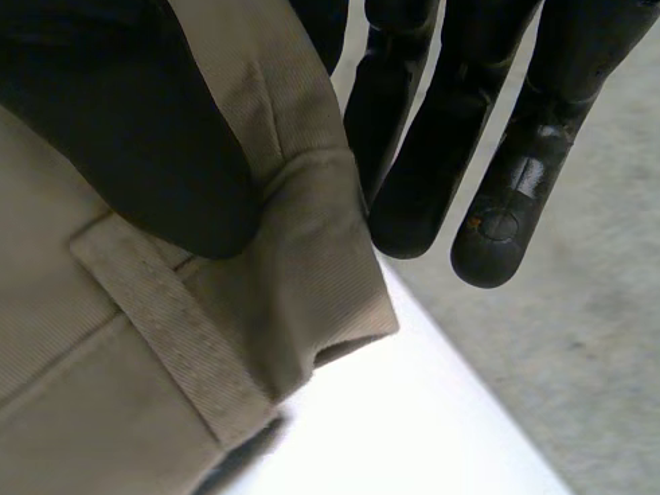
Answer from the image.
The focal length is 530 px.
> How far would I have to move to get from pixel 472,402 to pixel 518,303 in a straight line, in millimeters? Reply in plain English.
Pixel 472,402 and pixel 518,303 are 118 millimeters apart.
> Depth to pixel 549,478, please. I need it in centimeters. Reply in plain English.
The distance from the camera to pixel 549,478 is 56 centimeters.
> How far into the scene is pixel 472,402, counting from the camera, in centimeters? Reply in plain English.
Looking through the camera, pixel 472,402 is about 55 centimeters away.
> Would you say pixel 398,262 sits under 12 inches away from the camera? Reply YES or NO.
NO
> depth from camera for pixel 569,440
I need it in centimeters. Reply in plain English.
Along the camera's viewing axis, pixel 569,440 is 57 centimeters out.
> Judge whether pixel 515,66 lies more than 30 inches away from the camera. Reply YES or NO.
NO
